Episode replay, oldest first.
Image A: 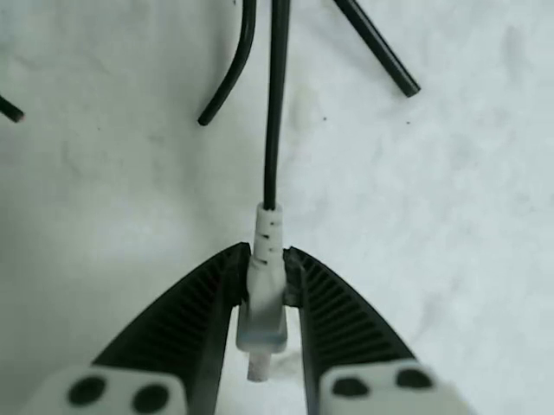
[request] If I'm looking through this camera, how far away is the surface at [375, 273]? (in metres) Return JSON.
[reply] {"estimate_m": 0.151}
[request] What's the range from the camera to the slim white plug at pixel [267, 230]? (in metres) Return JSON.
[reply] {"estimate_m": 0.114}
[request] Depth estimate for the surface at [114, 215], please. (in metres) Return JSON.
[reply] {"estimate_m": 0.148}
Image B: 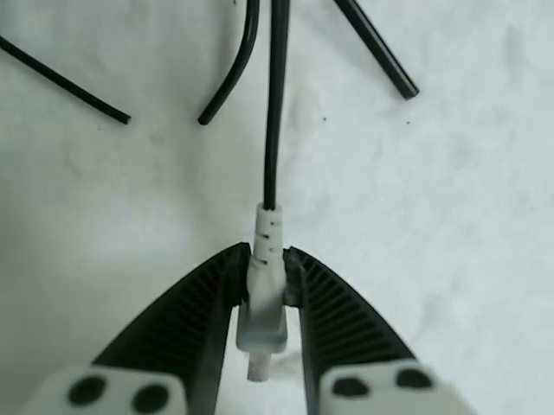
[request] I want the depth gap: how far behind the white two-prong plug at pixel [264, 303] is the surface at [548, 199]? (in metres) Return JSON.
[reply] {"estimate_m": 0.025}
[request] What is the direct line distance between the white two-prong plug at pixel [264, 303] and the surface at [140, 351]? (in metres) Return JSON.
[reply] {"estimate_m": 0.042}
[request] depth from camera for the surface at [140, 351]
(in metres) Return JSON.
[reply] {"estimate_m": 0.084}
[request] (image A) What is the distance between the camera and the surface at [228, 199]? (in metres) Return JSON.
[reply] {"estimate_m": 0.145}
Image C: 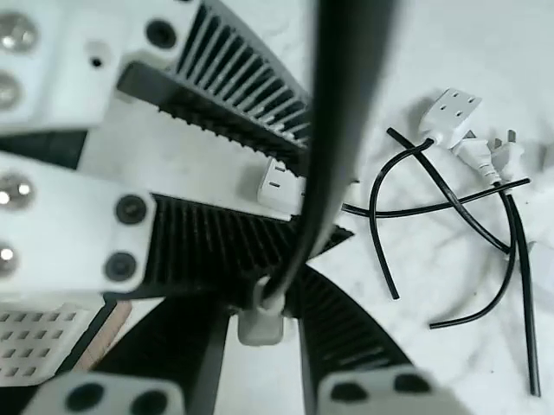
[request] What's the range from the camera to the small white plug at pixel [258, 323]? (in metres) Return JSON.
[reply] {"estimate_m": 0.114}
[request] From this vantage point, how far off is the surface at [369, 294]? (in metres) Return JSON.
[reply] {"estimate_m": 0.240}
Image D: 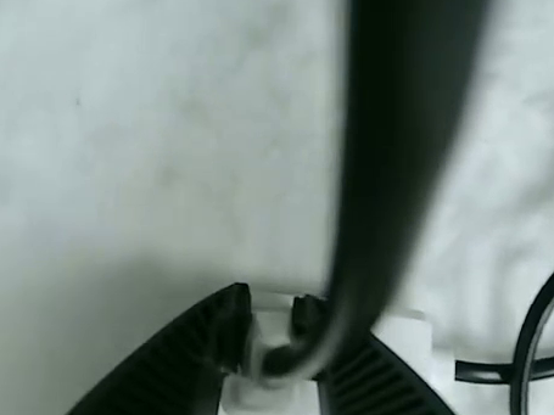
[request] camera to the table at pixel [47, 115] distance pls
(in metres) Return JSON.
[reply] {"estimate_m": 0.145}
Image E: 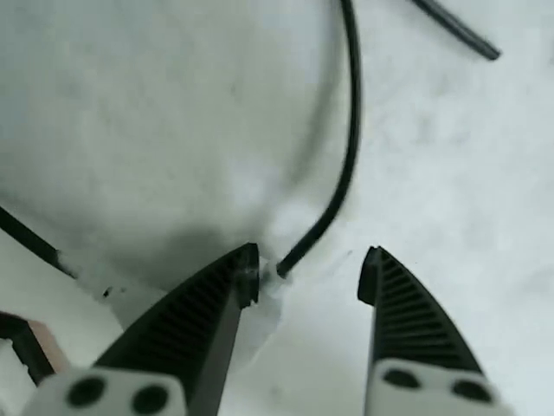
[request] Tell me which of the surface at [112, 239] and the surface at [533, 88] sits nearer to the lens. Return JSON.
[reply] {"estimate": "surface at [533, 88]"}
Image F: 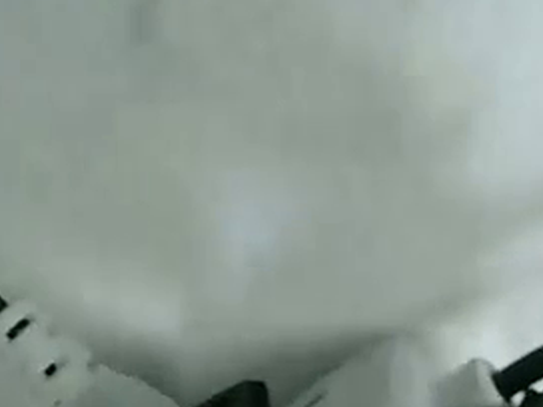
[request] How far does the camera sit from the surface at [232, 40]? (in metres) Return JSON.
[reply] {"estimate_m": 0.123}
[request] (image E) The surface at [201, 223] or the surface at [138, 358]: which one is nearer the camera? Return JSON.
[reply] {"estimate": "surface at [138, 358]"}
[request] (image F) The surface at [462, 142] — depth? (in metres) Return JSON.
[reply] {"estimate_m": 0.126}
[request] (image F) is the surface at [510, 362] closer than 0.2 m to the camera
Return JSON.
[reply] {"estimate": true}
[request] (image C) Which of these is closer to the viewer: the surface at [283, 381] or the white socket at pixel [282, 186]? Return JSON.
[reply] {"estimate": "surface at [283, 381]"}
